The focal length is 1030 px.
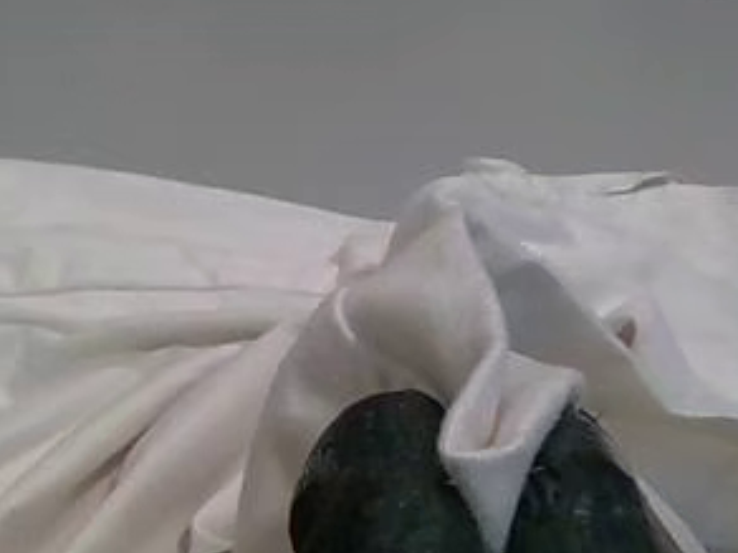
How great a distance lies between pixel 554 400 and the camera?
0.252 feet

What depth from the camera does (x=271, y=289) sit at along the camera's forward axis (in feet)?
1.08

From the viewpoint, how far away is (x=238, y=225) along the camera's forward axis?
1.206 ft

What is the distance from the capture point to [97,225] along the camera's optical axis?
1.200ft

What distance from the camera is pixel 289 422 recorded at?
123 mm

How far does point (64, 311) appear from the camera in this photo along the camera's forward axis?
317mm

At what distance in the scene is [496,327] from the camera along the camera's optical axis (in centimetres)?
8.8

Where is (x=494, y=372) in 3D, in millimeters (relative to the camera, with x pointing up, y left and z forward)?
(-8, -10, 81)

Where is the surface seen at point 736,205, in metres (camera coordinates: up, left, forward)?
(0.026, -0.140, 0.392)

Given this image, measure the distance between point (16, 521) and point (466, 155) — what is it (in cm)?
25.5

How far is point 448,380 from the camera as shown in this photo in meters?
0.09

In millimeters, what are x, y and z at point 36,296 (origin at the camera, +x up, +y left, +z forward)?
(-7, 104, 323)

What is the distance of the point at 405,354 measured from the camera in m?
0.10
